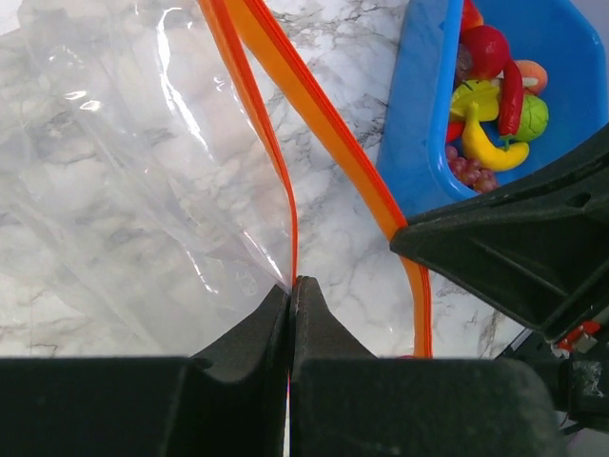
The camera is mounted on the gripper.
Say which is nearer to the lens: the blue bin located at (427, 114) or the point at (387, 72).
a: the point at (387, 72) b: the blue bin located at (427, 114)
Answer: b: the blue bin located at (427, 114)
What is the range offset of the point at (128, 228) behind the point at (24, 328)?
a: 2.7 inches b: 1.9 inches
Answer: b: 1.9 inches
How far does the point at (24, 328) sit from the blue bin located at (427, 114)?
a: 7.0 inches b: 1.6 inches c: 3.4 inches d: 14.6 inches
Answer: d: 14.6 inches
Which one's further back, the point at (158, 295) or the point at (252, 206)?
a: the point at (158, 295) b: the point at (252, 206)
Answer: b: the point at (252, 206)
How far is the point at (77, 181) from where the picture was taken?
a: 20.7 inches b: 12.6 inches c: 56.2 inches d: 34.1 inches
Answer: b: 12.6 inches
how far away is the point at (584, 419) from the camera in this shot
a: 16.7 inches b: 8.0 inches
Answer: a: 16.7 inches
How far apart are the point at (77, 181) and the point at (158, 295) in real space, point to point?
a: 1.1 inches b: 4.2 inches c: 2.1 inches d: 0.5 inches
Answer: b: 4.2 inches
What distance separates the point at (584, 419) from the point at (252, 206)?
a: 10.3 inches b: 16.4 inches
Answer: b: 16.4 inches
